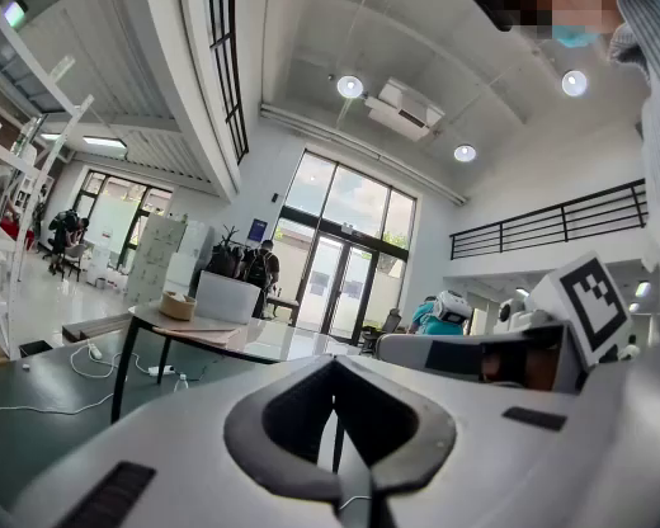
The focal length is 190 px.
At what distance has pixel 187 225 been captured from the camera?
3.082 metres

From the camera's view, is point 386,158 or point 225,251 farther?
point 386,158

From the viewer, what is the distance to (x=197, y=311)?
3.033ft

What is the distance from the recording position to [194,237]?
3.098m

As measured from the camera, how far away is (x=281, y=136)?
166.18 inches

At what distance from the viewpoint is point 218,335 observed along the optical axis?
0.752 meters

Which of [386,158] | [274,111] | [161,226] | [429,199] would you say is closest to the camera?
[161,226]

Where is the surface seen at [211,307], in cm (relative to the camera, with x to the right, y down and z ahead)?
(-66.6, 24.9, 96.7)

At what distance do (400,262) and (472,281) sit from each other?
2749 millimetres

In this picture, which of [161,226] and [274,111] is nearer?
[161,226]

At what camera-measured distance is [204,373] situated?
5.020 ft

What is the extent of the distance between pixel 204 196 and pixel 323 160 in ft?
10.062

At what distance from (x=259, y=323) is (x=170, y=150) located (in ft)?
11.802

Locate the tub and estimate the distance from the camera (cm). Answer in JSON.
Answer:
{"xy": [179, 305], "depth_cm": 73.7}

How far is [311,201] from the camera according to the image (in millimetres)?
4518

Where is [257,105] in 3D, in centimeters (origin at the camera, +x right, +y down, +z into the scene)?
(-170.0, -367.8, 352.8)

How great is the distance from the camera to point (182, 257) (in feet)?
9.617

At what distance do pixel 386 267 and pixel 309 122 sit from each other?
412.6cm
